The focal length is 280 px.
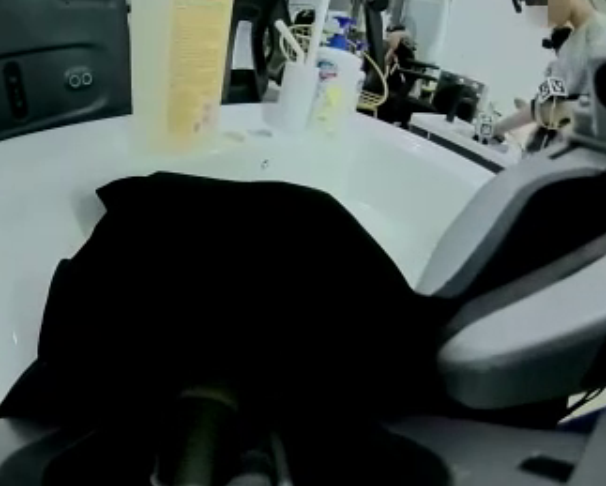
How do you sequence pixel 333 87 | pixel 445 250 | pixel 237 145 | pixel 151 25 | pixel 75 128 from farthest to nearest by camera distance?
pixel 333 87 → pixel 237 145 → pixel 75 128 → pixel 151 25 → pixel 445 250

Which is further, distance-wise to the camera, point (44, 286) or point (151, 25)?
point (151, 25)

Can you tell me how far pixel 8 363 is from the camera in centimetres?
7.3

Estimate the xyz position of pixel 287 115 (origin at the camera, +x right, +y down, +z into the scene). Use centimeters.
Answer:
(-1.9, -22.2, 47.6)

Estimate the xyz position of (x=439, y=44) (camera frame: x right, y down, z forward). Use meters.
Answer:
(2.016, -2.662, 3.462)

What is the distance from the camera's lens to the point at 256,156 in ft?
1.34

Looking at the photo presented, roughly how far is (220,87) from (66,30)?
30.9cm

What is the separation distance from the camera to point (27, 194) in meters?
0.17

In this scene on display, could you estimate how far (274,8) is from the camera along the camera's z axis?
882mm

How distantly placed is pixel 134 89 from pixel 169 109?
2.23 inches

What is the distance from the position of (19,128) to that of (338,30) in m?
0.55

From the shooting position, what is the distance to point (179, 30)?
0.718 ft

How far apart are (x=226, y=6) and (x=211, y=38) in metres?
0.04

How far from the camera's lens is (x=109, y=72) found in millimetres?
396

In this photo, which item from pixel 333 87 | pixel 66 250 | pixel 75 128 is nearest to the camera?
pixel 66 250

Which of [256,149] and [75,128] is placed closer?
[75,128]

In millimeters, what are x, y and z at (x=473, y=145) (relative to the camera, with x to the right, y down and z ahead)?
(650, -355, 1018)

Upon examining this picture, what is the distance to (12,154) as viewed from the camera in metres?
0.20

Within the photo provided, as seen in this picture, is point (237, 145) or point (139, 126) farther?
point (237, 145)

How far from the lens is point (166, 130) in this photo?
0.911 feet

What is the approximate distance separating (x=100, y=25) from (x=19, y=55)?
158 millimetres

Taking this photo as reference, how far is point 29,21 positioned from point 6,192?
32.3cm

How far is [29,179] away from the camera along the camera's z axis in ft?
0.60
